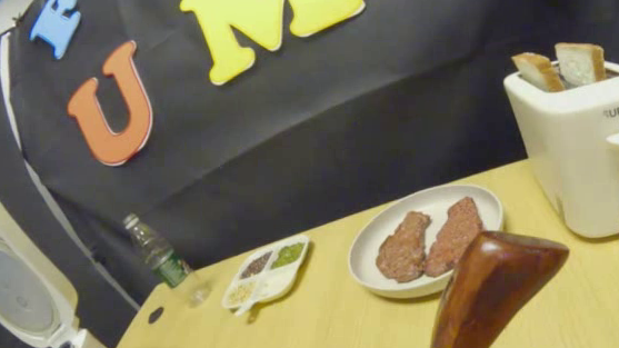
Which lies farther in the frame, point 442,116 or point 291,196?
point 291,196

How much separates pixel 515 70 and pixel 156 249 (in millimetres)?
743

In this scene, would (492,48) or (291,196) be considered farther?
(291,196)

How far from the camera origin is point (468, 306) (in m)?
0.09

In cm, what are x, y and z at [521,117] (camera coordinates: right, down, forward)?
(22.6, -8.1, 34.1)

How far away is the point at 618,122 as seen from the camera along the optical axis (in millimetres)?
201

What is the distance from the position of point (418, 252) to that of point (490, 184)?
17.9 centimetres

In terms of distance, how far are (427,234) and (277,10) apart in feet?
1.88

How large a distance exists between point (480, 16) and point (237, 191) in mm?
635

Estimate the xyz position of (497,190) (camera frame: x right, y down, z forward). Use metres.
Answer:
(0.256, 0.021, 0.442)

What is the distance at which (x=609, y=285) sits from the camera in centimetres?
20.3

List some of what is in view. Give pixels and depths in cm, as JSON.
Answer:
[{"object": "small divided tray", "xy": [267, 270], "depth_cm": 57.3}]

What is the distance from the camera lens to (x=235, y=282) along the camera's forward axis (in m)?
0.60

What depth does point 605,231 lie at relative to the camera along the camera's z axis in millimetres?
241

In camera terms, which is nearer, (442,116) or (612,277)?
(612,277)

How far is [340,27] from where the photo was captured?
0.63 metres

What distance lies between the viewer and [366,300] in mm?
381

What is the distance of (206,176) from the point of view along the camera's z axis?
81.6cm
